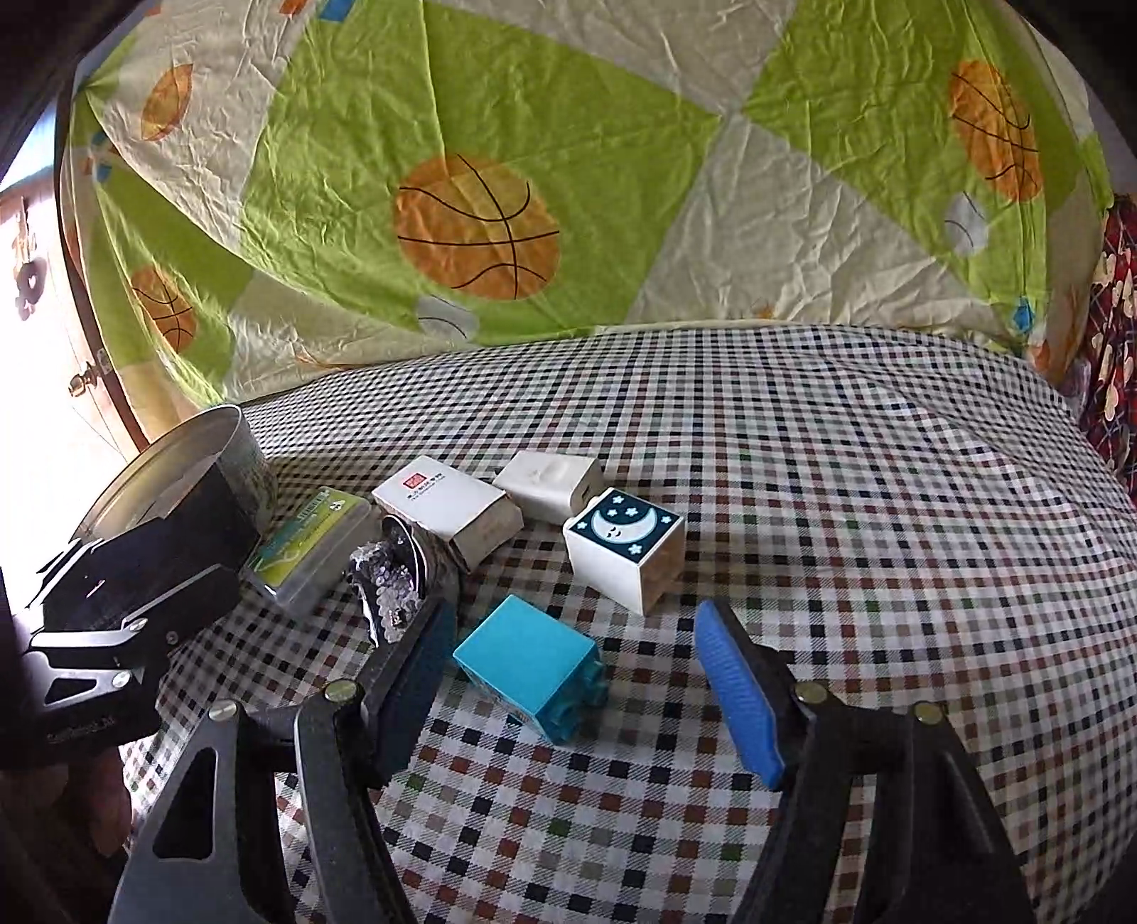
> Which of the red logo or the cyan toy brick at 526,662 could a straight wire from the camera reach only using the longer length?
the red logo
> Reading the picture as a north-up map, is the cyan toy brick at 526,662 further north than the white adapter?
no
> To approach the black sequined accessory from the side away from the white moon-print block at 626,548, do I come in from the left or right, in the camera view?
left
> If you trim the photo inward from its left edge, which gets cut off first, the black sequined accessory or the white moon-print block at 626,548?
the black sequined accessory
